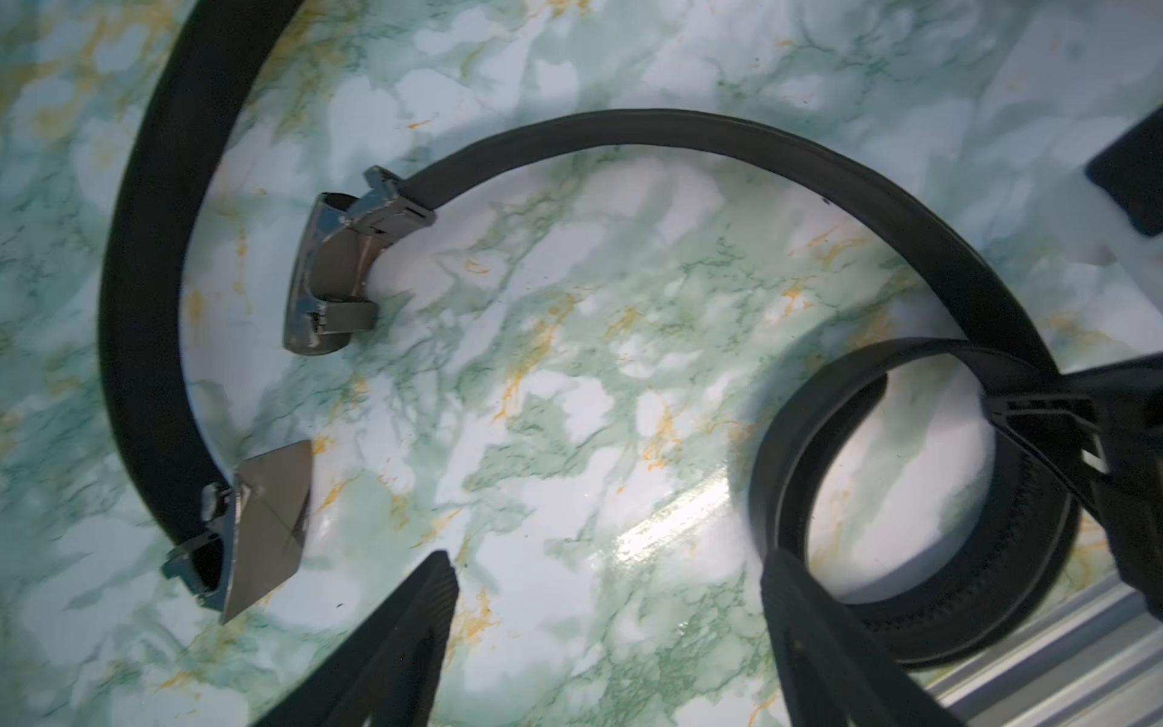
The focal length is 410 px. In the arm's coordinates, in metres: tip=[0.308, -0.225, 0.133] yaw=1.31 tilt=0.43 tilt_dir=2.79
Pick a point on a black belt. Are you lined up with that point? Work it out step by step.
Black belt: pixel (1019, 541)
Where the gripper would land: (591, 434)
Error right in the image ≈ 0.214 m
Error up in the image ≈ -0.050 m
Image right, in the arm's axes = (cos(yaw), sin(yaw)) = (cos(1.31), sin(1.31)) = (0.258, 0.966)
Image up, in the arm's axes = (-sin(yaw), cos(yaw)) = (-0.966, 0.258)
Move = error right × image right + error up × image up = 0.214 × (0.258, 0.966) + (-0.050) × (-0.966, 0.258) = (0.104, 0.194) m
Target = tip + move = (0.308, -0.225) + (0.104, 0.194) = (0.412, -0.031) m
Length of the move = √(0.104² + 0.194²) = 0.220 m
Lined up (within 0.02 m)? 0.220 ≥ 0.02, so no
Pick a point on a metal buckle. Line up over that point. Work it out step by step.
Metal buckle: pixel (353, 228)
Where the gripper would land: (591, 434)
Error right in the image ≈ -0.103 m
Error up in the image ≈ 0.094 m
Image right, in the arm's axes = (cos(yaw), sin(yaw)) = (cos(1.31), sin(1.31)) = (0.258, 0.966)
Image up, in the arm's axes = (-sin(yaw), cos(yaw)) = (-0.966, 0.258)
Move = error right × image right + error up × image up = -0.103 × (0.258, 0.966) + 0.094 × (-0.966, 0.258) = (-0.117, -0.075) m
Target = tip + move = (0.308, -0.225) + (-0.117, -0.075) = (0.191, -0.300) m
Length of the move = √((-0.117)² + (-0.075)²) = 0.139 m
Lined up before the move (within 0.02 m)? 0.139 ≥ 0.02, so no
